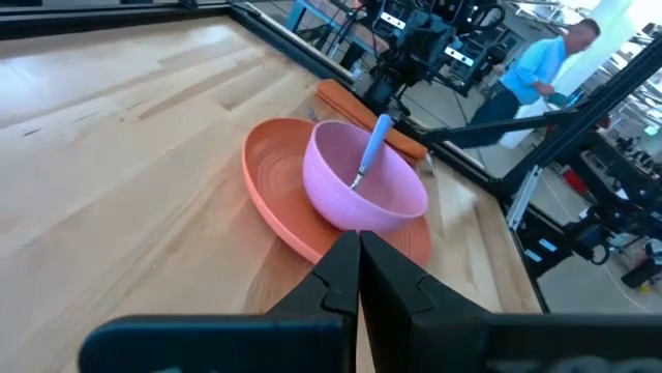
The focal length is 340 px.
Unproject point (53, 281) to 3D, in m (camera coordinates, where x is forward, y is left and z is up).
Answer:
(0.208, 0.176, -0.058)

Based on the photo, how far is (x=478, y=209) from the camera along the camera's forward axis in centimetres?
70.0

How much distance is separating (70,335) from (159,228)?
96 millimetres

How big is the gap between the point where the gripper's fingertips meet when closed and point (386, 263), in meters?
0.030

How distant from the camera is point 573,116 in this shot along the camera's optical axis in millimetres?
686

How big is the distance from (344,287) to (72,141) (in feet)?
1.060

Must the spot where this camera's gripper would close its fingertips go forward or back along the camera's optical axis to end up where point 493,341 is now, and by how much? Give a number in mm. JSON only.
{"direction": "back", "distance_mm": 74}

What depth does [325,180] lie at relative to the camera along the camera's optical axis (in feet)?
1.030

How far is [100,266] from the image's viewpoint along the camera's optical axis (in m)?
0.229

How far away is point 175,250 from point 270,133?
0.669 ft

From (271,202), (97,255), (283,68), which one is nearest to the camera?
(97,255)

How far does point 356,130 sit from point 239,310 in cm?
25.9

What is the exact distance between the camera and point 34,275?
0.206 meters

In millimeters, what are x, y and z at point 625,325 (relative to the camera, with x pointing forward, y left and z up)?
(35, -31, -14)

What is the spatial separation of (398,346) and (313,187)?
0.871 ft

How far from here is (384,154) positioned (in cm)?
43.3

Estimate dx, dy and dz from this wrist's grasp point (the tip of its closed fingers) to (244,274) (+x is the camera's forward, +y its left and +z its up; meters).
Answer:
(0.178, 0.087, -0.053)

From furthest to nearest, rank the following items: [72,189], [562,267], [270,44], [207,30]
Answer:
[562,267] > [270,44] > [207,30] > [72,189]

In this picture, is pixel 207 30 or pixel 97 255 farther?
pixel 207 30

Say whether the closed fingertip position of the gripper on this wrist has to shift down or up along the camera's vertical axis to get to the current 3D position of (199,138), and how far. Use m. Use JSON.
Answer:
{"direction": "up", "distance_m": 0.077}

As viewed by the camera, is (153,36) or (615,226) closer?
(153,36)

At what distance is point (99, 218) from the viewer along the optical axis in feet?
0.830

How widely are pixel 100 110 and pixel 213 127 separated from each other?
11.6cm

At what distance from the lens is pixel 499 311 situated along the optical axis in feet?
1.518

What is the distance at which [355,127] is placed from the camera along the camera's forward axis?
42.5 cm

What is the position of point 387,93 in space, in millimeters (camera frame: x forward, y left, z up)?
(727, -117, 208)

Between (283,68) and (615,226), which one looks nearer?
(283,68)
